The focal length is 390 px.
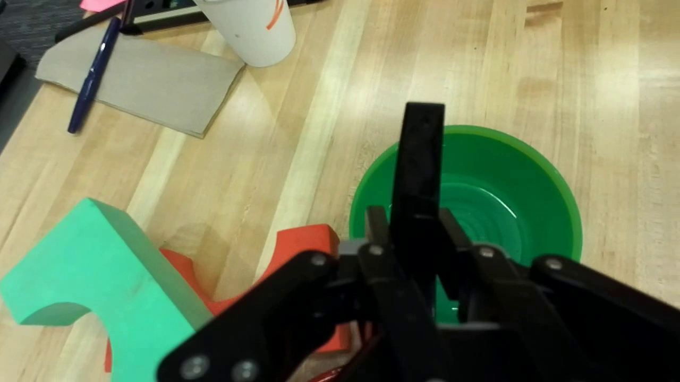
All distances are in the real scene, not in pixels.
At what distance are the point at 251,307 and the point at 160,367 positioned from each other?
0.079 ft

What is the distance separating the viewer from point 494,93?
298 mm

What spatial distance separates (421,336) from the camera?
0.264ft

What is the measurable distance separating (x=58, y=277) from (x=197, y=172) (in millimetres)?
131

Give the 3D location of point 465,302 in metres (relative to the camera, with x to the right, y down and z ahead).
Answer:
(0.041, 0.037, 0.129)

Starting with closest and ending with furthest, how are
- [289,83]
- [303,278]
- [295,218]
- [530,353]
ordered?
[530,353] < [303,278] < [295,218] < [289,83]

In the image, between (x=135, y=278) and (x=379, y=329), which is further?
(x=135, y=278)

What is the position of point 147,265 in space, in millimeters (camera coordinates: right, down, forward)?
(-112, 44, 228)

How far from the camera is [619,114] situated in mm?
270

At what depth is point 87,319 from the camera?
1.003 feet

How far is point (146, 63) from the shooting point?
39.4cm

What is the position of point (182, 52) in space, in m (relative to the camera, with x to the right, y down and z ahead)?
(-0.157, -0.138, 0.388)

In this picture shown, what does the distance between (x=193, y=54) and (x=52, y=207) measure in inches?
7.58

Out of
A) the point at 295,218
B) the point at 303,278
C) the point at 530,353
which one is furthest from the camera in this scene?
the point at 295,218

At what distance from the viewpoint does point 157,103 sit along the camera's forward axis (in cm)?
37.0

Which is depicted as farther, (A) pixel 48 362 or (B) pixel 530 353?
(A) pixel 48 362

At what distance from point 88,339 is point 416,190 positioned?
0.291 meters

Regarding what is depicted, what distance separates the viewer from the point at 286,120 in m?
0.333

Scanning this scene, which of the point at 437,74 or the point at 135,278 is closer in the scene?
the point at 135,278

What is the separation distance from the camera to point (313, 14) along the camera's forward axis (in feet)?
1.218

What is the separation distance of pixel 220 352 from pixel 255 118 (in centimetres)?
28.2

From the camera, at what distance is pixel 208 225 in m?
0.313

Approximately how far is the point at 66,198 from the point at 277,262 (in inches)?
9.50
